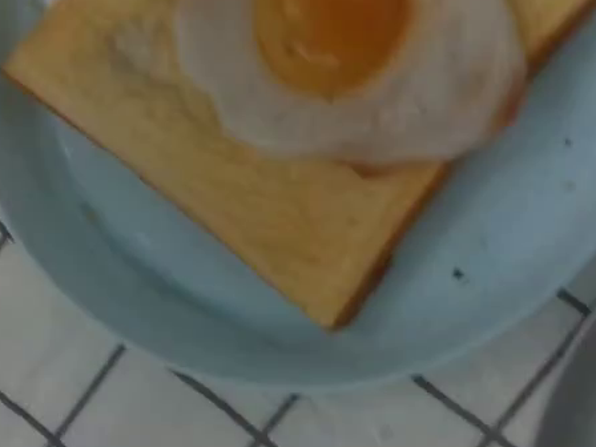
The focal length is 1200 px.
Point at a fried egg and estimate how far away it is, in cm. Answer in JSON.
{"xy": [347, 45], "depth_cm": 29.1}
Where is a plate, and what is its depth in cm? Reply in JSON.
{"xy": [531, 201], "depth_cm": 30.6}
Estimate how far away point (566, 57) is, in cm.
30.1
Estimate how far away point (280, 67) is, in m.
0.300
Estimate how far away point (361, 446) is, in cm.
32.2
